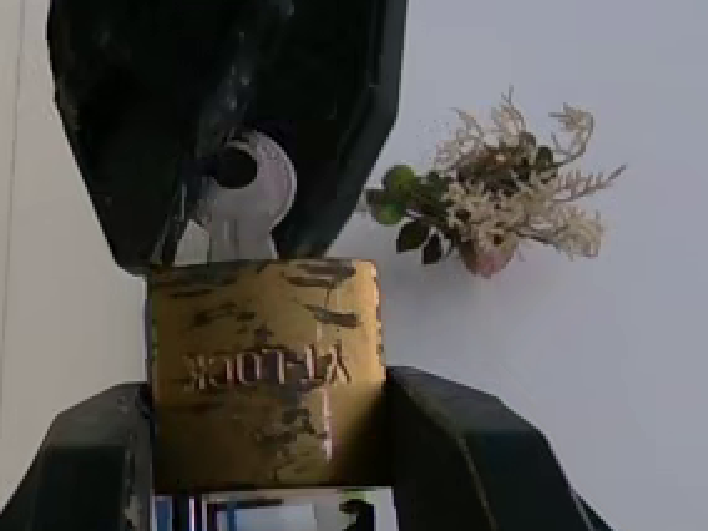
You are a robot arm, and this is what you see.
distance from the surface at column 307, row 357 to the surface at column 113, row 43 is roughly 3.7 centimetres
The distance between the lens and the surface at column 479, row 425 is 8.5 centimetres.
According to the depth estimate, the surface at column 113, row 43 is 9.6 centimetres from the camera.
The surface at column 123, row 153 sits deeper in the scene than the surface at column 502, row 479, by 2.2 centimetres.
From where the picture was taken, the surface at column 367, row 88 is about 13.1 centimetres away.
